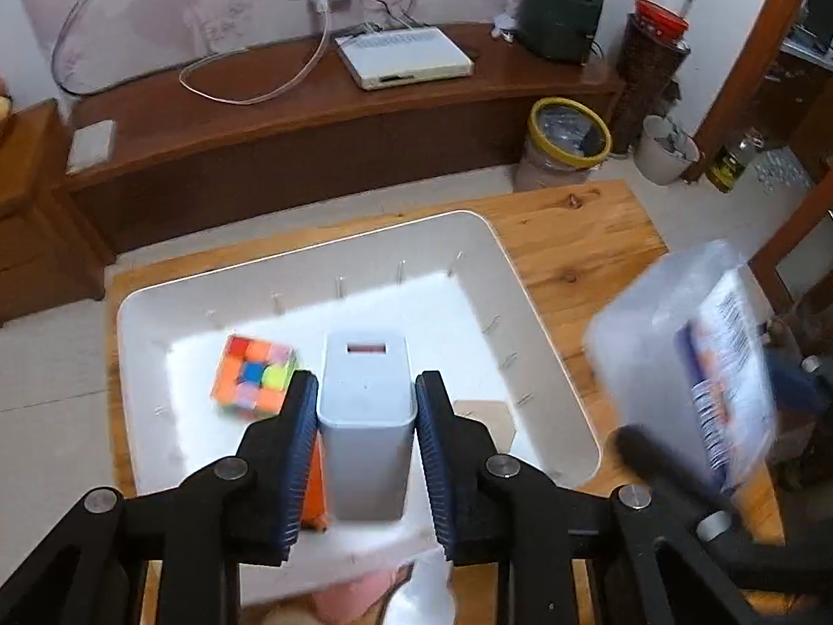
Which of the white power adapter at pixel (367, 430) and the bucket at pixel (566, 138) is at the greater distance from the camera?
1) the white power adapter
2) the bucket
2) the bucket
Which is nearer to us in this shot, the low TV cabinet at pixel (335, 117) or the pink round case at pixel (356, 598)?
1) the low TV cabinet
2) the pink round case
2) the pink round case
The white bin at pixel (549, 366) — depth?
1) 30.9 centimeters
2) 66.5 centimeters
1) 30.9 centimeters
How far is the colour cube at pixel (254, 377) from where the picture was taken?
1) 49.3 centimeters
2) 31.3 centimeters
2) 31.3 centimeters
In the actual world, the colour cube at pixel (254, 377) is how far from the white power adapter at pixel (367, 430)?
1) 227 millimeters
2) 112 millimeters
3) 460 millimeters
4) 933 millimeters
1) 227 millimeters
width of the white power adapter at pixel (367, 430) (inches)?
0.9 inches
